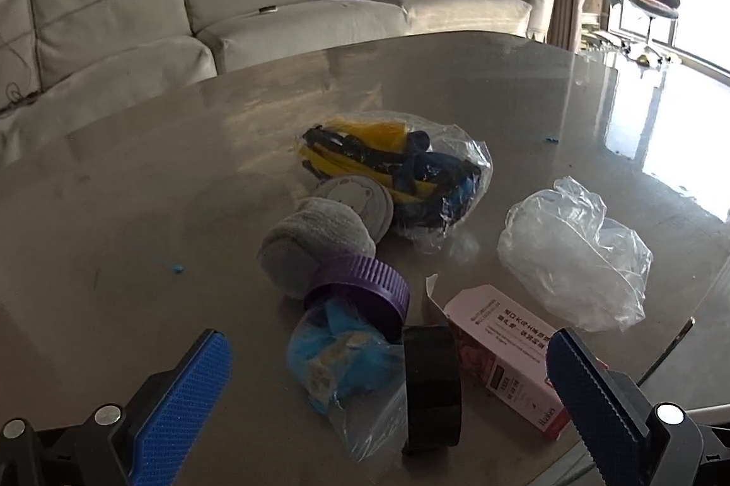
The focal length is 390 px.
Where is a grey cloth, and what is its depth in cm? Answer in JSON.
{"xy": [326, 229], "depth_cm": 18.3}
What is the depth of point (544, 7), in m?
1.647
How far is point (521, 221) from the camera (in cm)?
19.3
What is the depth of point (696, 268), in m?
0.206
